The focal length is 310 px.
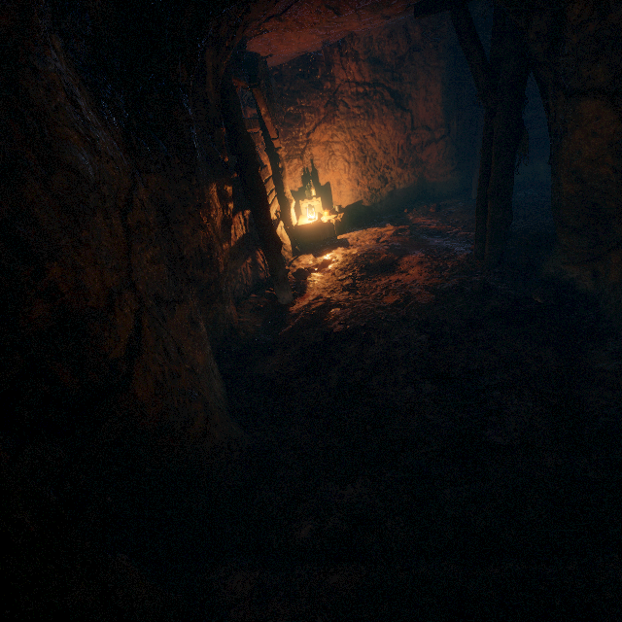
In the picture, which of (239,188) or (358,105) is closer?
(239,188)

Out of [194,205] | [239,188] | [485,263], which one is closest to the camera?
[194,205]

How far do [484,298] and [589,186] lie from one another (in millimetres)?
1868

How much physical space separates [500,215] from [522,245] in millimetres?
1533

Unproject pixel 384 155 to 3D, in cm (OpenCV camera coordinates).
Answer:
(227, -479, 961)

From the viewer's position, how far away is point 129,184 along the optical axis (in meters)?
3.00

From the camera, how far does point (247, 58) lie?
270 inches

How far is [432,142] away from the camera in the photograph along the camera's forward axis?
9.40 meters

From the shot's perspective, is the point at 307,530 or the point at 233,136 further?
the point at 233,136

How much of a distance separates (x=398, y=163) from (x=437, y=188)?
1621 mm

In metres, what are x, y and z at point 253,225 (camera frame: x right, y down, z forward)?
(-1.37, -2.02, 7.38)

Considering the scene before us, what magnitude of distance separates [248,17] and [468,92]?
718 cm

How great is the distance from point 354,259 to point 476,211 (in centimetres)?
265

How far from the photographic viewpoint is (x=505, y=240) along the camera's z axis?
5.68 m

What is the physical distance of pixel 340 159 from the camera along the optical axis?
31.1 feet

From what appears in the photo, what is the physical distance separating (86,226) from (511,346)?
4.81 meters

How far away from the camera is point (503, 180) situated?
5.12m

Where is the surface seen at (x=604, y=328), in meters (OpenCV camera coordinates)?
(3.80, 0.22, 4.02)

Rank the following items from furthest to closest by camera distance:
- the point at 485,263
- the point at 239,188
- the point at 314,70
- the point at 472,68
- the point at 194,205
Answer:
1. the point at 314,70
2. the point at 239,188
3. the point at 485,263
4. the point at 472,68
5. the point at 194,205

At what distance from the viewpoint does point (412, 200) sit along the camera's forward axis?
10.4m

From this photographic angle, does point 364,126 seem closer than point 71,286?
No

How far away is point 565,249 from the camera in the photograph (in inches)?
190

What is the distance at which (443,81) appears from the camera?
324 inches
